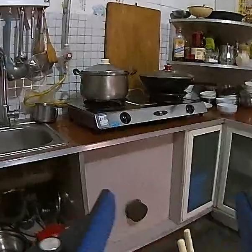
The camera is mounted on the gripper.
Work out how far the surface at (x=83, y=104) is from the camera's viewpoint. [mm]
Estimated at 1290 mm.
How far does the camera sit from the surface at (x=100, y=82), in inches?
47.6 in, roughly.
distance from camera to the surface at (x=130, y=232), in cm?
132.7 cm.
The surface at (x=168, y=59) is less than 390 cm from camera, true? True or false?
True
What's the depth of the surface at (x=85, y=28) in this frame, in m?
That's 1.481 m.
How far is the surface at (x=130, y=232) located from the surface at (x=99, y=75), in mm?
Just about 827 mm.
